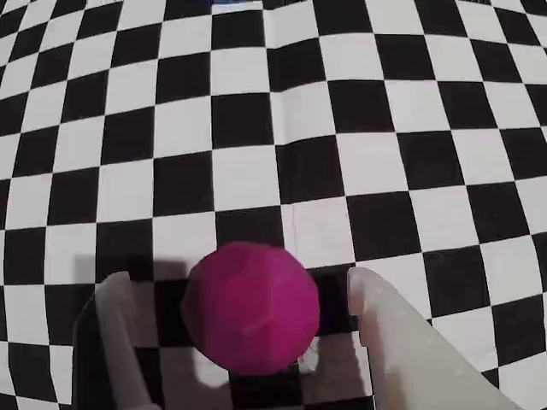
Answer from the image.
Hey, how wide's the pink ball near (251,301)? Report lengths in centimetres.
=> 3
